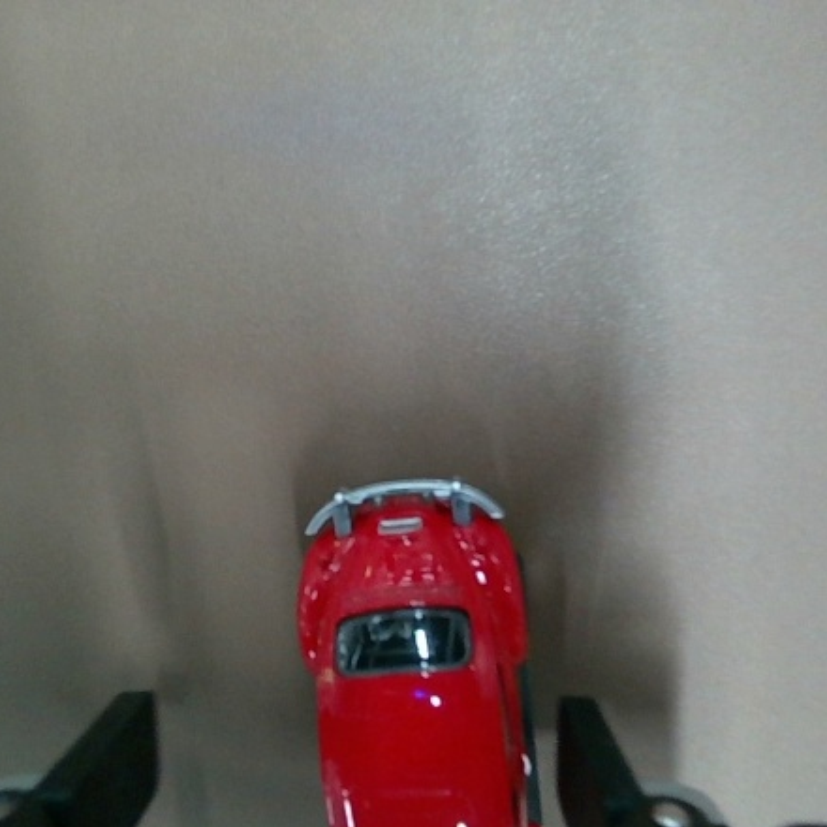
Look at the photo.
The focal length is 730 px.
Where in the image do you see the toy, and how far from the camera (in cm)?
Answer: (418, 752), 12.1 cm
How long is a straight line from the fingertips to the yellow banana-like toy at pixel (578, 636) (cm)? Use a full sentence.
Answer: I don't see a yellow banana-like toy.
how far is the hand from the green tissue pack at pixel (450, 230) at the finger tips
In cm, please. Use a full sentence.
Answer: I can't find the green tissue pack in this picture.
